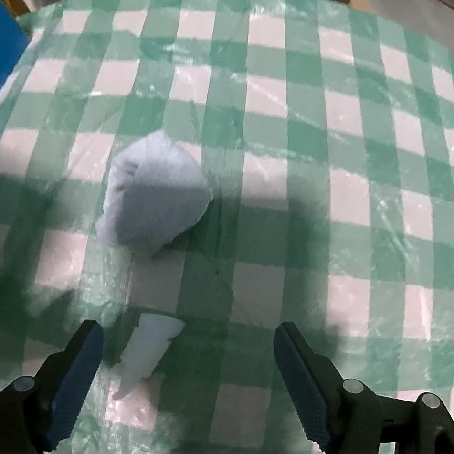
In this picture, how far from the camera is the green checked tablecloth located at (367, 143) in inches? Answer in JSON.
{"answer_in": 6.7}
Tell me how wide the rolled grey-blue sock is. Measure in inches. Answer in JSON.
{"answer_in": 2.5}
